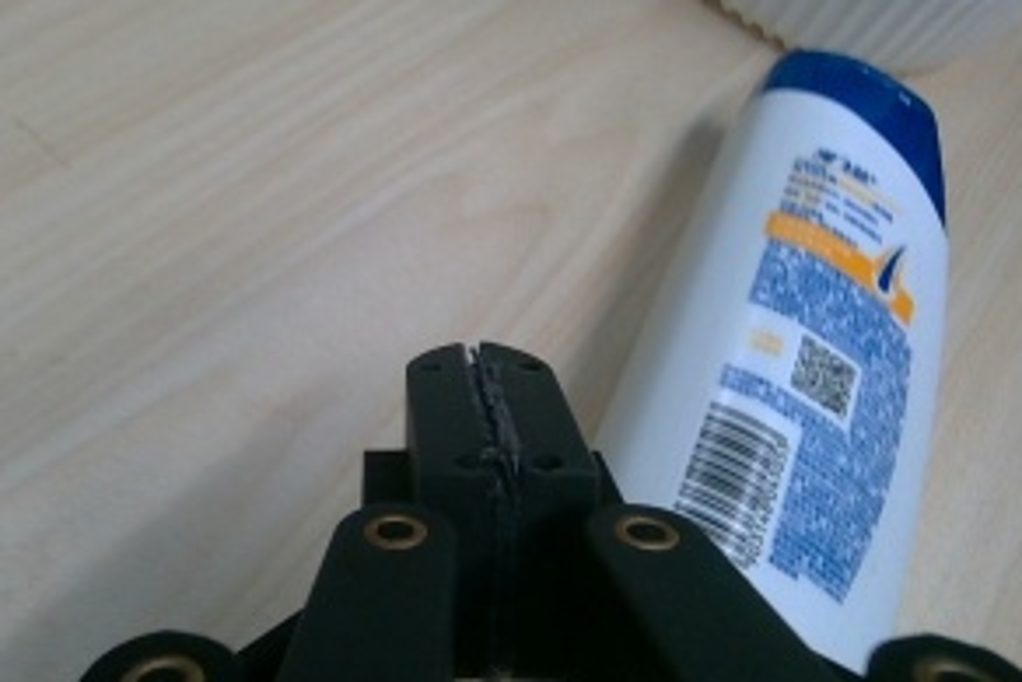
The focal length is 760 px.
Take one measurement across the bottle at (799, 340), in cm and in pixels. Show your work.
Real size: about 5.6 cm
Opposite edges: (665, 283), (932, 398)
Size in pixels = sqrt((932 - 665)^2 + (398 - 283)^2) = 291 px
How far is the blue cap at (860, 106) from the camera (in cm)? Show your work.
Real size: about 4.3 cm
Opposite edges: (788, 53), (940, 166)
Size in pixels = sqrt((940 - 788)^2 + (166 - 53)^2) = 189 px
Depth = focal length * real size / size in pixels = 760 * 4.3 / 189 = 17.3 cm
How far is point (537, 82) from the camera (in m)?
0.209
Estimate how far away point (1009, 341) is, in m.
0.196
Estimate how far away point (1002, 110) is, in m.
0.241
